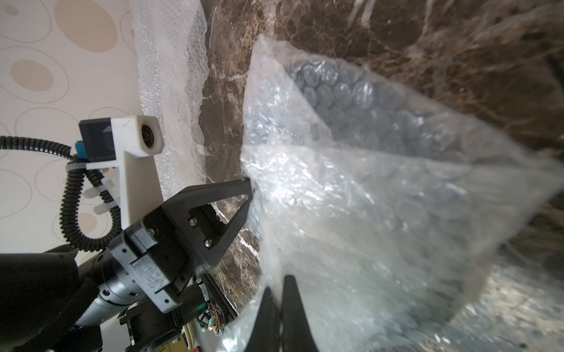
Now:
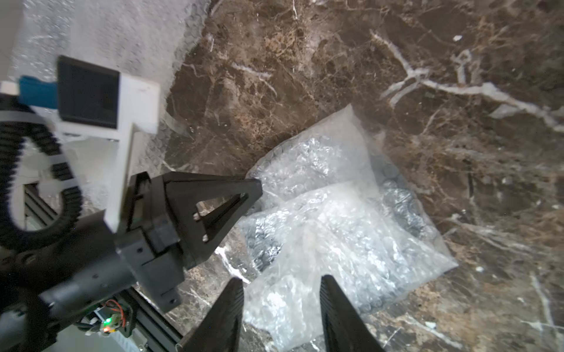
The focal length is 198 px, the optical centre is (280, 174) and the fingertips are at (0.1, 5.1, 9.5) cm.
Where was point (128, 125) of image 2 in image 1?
[121, 153]
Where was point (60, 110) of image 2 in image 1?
[88, 156]
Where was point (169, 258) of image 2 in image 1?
[151, 259]
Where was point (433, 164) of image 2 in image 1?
[459, 75]
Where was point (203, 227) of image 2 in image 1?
[201, 232]
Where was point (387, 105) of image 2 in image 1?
[359, 28]
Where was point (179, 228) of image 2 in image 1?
[174, 233]
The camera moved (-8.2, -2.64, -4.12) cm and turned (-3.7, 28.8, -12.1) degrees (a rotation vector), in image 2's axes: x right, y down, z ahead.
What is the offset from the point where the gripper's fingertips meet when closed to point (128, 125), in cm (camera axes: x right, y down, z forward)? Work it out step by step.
Match in image 1: (121, 153)
Lens distortion: small
Without the rotation = (121, 153) rotated by (3.7, -28.8, 12.1) degrees = (-184, 25)
Parallax in x = -184 - 128 = -312 px
Pixels from centre = -184 - 280 = -464 px
Depth = (focal length × move right - pixels from centre × move ahead) / parallax = (198 × (-8.2) - (-464) × (-4.12)) / (-312) = (-1623.6 - 1911.68) / (-312) = -3535.28 / (-312) = 11.3 cm
Right of the camera ≈ -8.7 cm
Down from the camera ≈ -2.6 cm
Offset = (right, down, depth) - fingertips = (-8.7, -2.6, 11.3) - (0.1, 5.1, 9.5) = (-8.8, -7.7, 1.8) cm
Would the fingertips close on that exact spot? no
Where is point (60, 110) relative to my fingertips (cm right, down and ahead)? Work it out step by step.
Match in image 1: (88, 156)
Lens distortion: small
Without the rotation = (88, 156) rotated by (3.7, -28.8, 12.1) degrees = (-347, -13)
Parallax in x = -347 - 60 = -407 px
Pixels from centre = -347 - 280 = -627 px
Depth = (focal length × move right - pixels from centre × move ahead) / parallax = (198 × (-8.2) - (-627) × (-4.12)) / (-407) = (-1623.6 - 2583.24) / (-407) = -4206.84 / (-407) = 10.3 cm
Right of the camera ≈ -11.5 cm
Down from the camera ≈ -3.1 cm
Offset = (right, down, depth) - fingertips = (-11.5, -3.1, 10.3) - (0.1, 5.1, 9.5) = (-11.6, -8.2, 0.8) cm
Would the fingertips close on that exact spot? no
